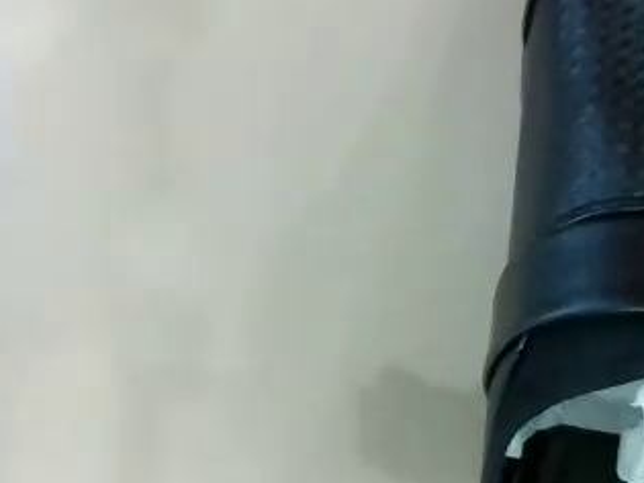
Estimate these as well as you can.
Quick one: depth of the spot at (201, 455)? Answer in a sentence.
The distance from the camera to the spot at (201, 455) is 277mm.
dist the tabletop at pixel (121, 207) to the spot at (640, 107)? Answer in a sentence.
The 3D distance between the tabletop at pixel (121, 207) and the spot at (640, 107) comes to 192mm.
Let me know the depth of the tabletop at pixel (121, 207). Answer in a sentence.
The depth of the tabletop at pixel (121, 207) is 277mm.
Does the gap between the lens and the spot at (123, 174) exceed 600mm? Return a boolean.
False
